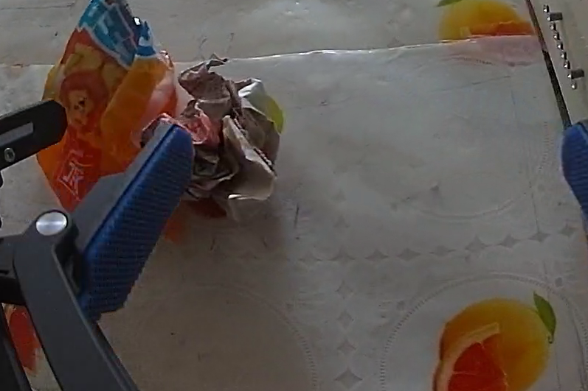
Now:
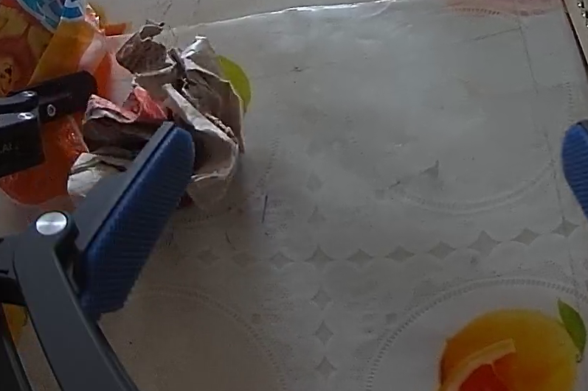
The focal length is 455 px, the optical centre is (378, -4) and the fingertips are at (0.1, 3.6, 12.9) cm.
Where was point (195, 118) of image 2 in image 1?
[246, 148]
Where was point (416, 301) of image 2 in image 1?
[421, 292]
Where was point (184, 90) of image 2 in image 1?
[237, 121]
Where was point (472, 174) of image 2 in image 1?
[468, 191]
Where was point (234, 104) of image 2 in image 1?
[275, 139]
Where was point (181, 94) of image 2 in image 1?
[237, 127]
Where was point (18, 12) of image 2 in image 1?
[94, 50]
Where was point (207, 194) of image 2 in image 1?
[245, 210]
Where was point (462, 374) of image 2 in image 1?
[458, 351]
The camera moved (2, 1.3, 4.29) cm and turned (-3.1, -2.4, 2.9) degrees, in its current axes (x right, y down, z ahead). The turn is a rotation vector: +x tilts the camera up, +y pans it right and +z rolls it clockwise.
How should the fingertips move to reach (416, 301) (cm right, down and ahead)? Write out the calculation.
Same point in image 1: (421, 292)
Lens distortion: too large to triangulate
Depth ≈ 13.6 cm
Right of the camera ≈ 1.4 cm
Down from the camera ≈ 11.0 cm
From the fingertips = (right, down, depth) − fingertips = (1.4, 11.0, 13.6) − (0.1, 3.6, 12.9) = (1.3, 7.4, 0.7) cm
Between the fingers? no
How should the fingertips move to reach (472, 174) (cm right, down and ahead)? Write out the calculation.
Same point in image 1: (468, 191)
Lens distortion: too large to triangulate
Depth ≈ 16.3 cm
Right of the camera ≈ 3.6 cm
Down from the camera ≈ 6.8 cm
From the fingertips = (right, down, depth) − fingertips = (3.6, 6.8, 16.3) − (0.1, 3.6, 12.9) = (3.5, 3.2, 3.4) cm
Between the fingers? no
